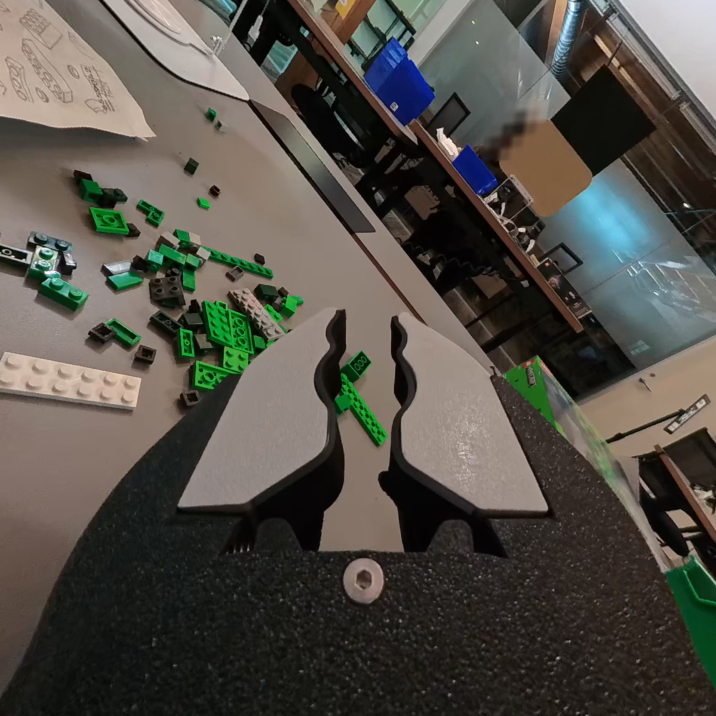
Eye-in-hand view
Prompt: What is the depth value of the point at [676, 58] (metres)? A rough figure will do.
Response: 2.5 meters from the camera.

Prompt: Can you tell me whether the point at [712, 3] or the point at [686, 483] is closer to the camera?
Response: The point at [686, 483] sits closer.

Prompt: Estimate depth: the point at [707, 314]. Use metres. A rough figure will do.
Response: The point at [707, 314] sits about 3.0 meters away.

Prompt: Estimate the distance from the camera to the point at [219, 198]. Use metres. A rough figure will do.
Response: 0.3 meters or so.

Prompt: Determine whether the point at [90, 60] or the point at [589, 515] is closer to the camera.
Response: The nearer one is the point at [589, 515].

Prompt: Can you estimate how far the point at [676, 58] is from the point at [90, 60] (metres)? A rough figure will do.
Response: About 4.1 meters, straight-line.

